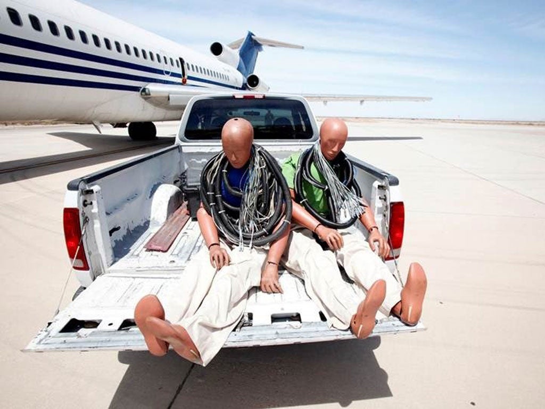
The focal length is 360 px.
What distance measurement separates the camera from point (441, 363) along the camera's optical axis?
2.42m

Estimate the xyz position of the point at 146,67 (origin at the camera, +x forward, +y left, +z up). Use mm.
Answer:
(11953, 4225, 4583)

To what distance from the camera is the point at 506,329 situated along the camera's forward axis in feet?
9.14

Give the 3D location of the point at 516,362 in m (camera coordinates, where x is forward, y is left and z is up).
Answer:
(2.43, -1.66, -1.08)

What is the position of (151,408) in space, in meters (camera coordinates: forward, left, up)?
(2.06, 0.70, -1.18)

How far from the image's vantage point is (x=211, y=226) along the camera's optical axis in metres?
2.46

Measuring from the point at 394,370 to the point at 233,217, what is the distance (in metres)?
1.50

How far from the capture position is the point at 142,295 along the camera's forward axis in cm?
213

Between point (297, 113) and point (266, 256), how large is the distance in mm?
2517

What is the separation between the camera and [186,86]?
592 inches

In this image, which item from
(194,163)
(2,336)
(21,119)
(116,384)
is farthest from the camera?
(21,119)

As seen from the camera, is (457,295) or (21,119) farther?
(21,119)

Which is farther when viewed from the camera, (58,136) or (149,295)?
(58,136)

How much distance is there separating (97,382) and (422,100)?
26.1 metres

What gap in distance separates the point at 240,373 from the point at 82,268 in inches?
47.7

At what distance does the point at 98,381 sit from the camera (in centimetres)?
226

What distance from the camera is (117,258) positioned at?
101 inches

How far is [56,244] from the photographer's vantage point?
4348mm

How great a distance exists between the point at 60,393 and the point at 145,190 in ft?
5.74

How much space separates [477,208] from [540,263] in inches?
90.4

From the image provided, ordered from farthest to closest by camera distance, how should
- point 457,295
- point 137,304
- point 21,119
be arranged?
point 21,119, point 457,295, point 137,304

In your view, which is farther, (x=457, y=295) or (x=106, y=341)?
(x=457, y=295)

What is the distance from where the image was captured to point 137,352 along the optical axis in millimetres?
2547
